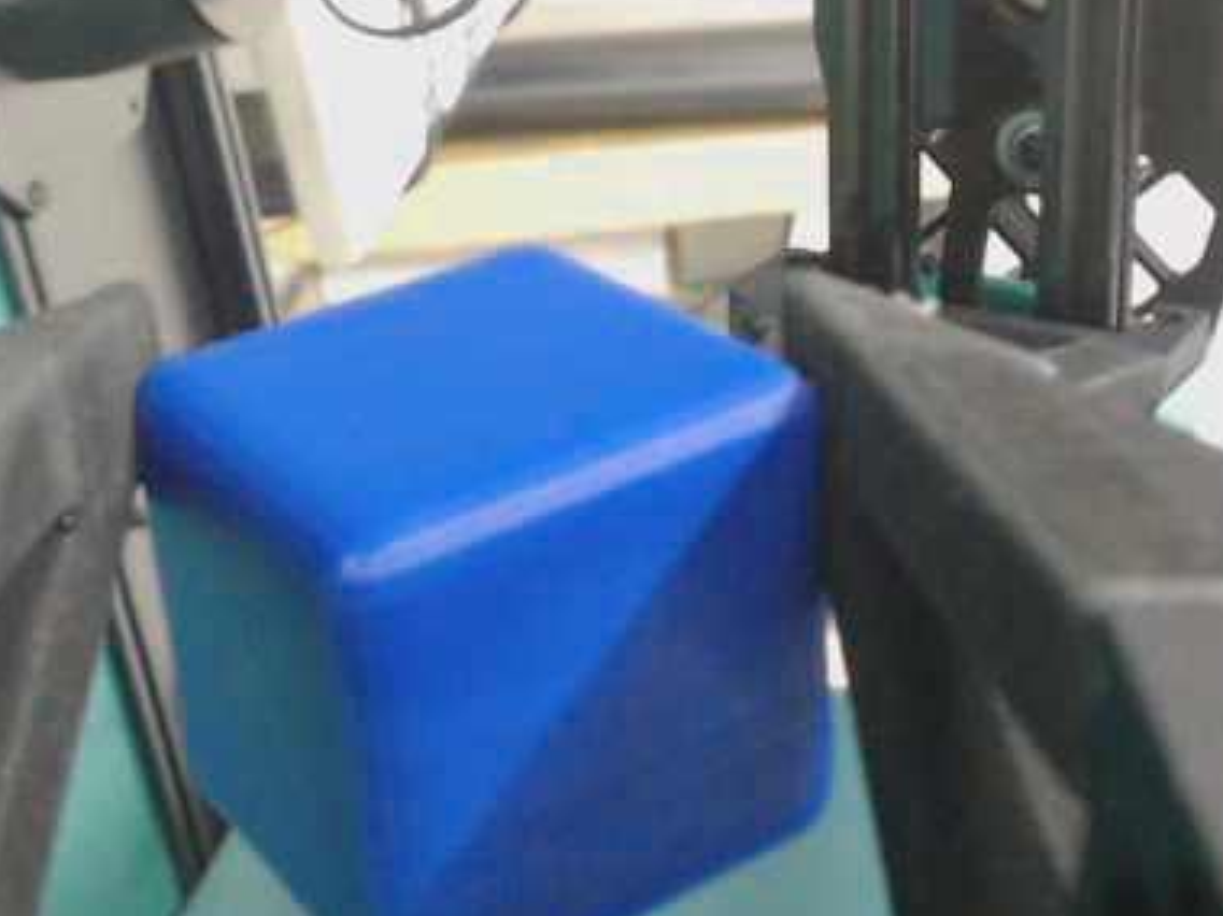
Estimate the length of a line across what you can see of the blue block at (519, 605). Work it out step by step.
Actual size ≈ 4.7 cm
Endpoints: (176, 660), (814, 559)
Size in pixels = √((814 - 176)² + (660 - 559)²) = 646 px
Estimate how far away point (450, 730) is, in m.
0.132
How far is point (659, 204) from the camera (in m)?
2.062
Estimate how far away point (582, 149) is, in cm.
205.1
